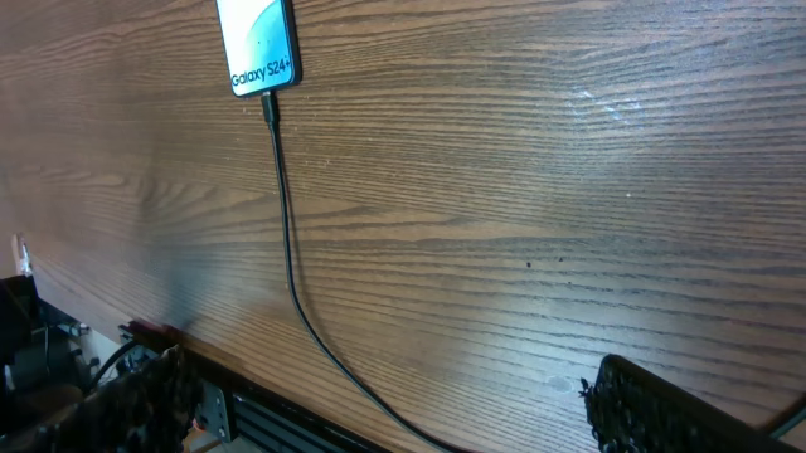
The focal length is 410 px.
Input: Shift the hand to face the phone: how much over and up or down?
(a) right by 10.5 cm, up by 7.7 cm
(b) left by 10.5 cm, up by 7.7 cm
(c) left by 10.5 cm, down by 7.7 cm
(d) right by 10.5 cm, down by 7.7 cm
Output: (b)
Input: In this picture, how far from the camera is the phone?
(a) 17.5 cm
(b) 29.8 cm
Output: (b)
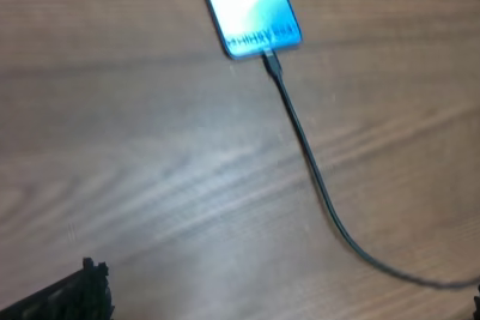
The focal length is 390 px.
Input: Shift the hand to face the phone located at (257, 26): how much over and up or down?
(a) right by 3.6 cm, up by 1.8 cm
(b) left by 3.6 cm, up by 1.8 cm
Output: (b)
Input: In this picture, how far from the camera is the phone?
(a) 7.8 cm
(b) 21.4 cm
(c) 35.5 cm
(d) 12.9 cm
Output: (c)
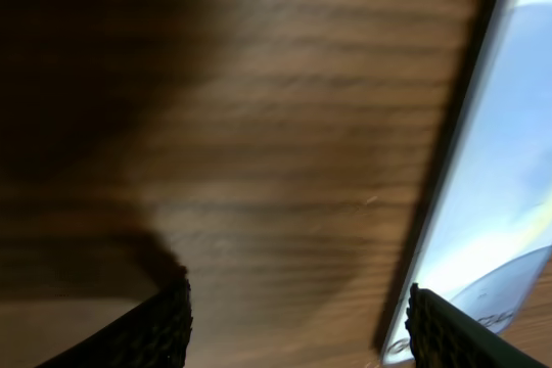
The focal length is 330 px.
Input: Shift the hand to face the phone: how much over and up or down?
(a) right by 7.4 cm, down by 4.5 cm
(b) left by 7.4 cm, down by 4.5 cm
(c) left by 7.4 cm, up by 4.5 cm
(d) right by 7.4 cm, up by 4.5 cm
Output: (d)
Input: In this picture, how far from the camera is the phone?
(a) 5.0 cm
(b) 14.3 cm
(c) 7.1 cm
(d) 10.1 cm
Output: (d)
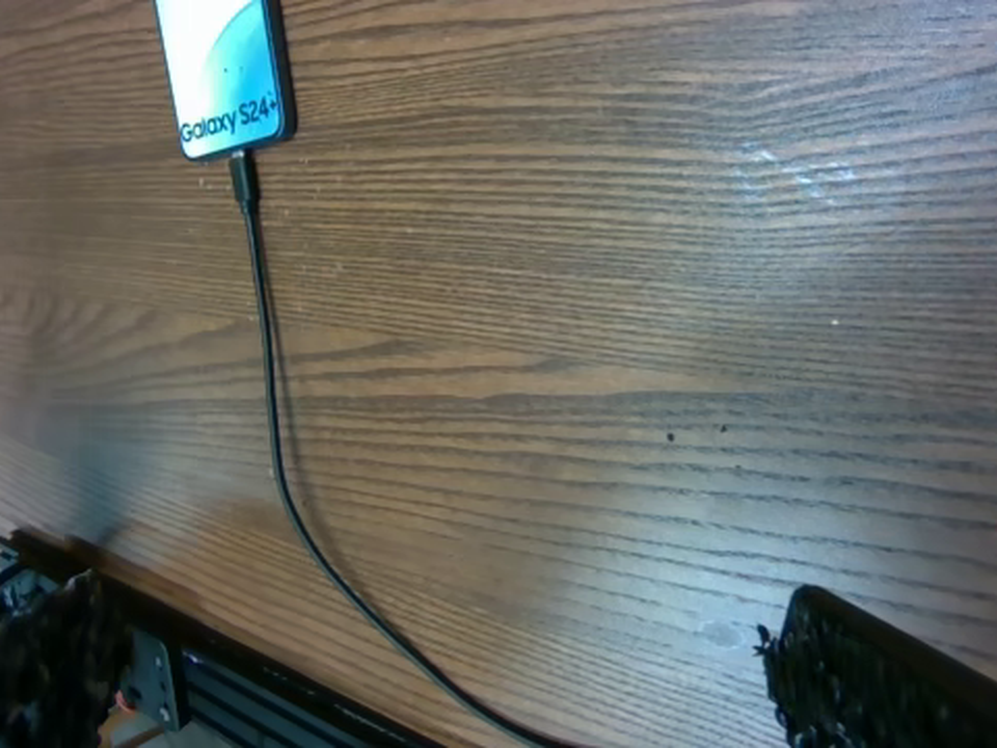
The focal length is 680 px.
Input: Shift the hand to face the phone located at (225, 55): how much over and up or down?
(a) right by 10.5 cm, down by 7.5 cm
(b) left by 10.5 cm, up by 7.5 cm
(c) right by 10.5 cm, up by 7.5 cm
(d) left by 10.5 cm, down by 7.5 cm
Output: (b)
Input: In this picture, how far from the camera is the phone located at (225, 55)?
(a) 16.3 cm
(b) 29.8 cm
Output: (b)
